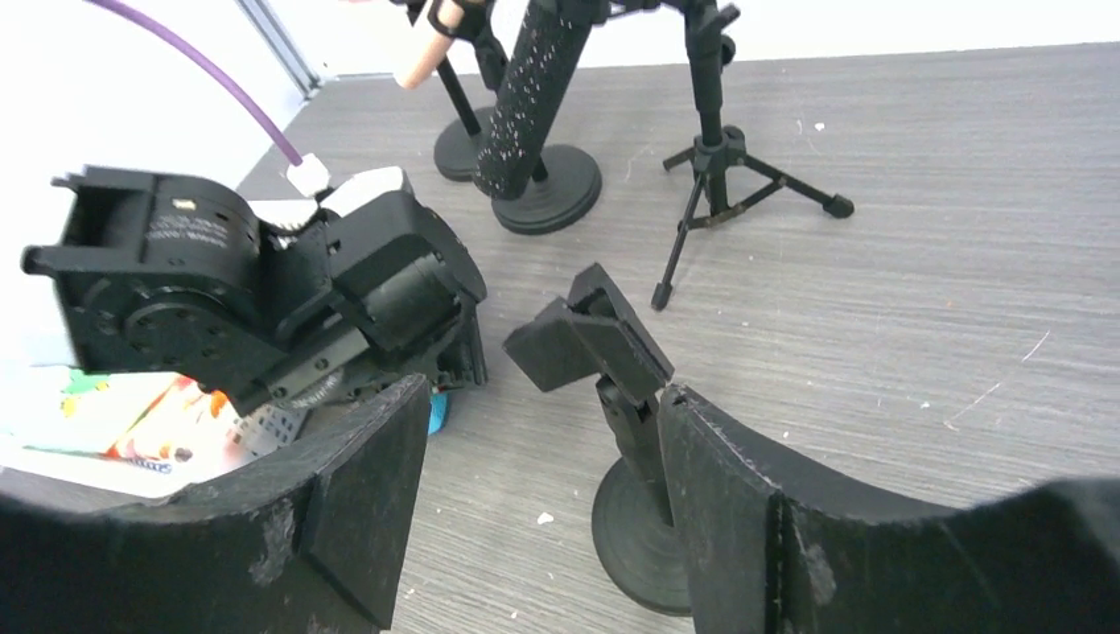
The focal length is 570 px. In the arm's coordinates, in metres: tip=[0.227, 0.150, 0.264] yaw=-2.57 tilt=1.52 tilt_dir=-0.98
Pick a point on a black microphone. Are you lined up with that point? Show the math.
Black microphone: at (554, 33)
Spot straight below the gripper: (672, 594)
Error right in the image ≈ -0.003 m
Error up in the image ≈ 0.241 m
Image right, in the arm's axes = (cos(yaw), sin(yaw)) = (cos(-2.57), sin(-2.57)) = (-0.841, -0.541)
Image up, in the arm's axes = (-sin(yaw), cos(yaw)) = (0.541, -0.841)
Move = error right × image right + error up × image up = -0.003 × (-0.841, -0.541) + 0.241 × (0.541, -0.841) = (0.133, -0.201) m
Target = tip + move = (0.227, 0.150) + (0.133, -0.201) = (0.360, -0.051) m
Length of the move = √(0.133² + (-0.201)²) = 0.241 m
Lined up (within 0.02 m)? 0.241 ≥ 0.02, so no
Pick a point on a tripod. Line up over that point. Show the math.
Tripod: at (717, 152)
Spot straight below the gripper: (672, 594)
Error right in the image ≈ 0.080 m
Error up in the image ≈ 0.271 m
Image right, in the arm's axes = (cos(yaw), sin(yaw)) = (cos(-2.57), sin(-2.57)) = (-0.841, -0.541)
Image up, in the arm's axes = (-sin(yaw), cos(yaw)) = (0.541, -0.841)
Move = error right × image right + error up × image up = 0.080 × (-0.841, -0.541) + 0.271 × (0.541, -0.841) = (0.079, -0.271) m
Target = tip + move = (0.227, 0.150) + (0.079, -0.271) = (0.306, -0.121) m
Length of the move = √(0.079² + (-0.271)²) = 0.282 m
Lined up before the move (within 0.02 m)? 0.282 ≥ 0.02, so no
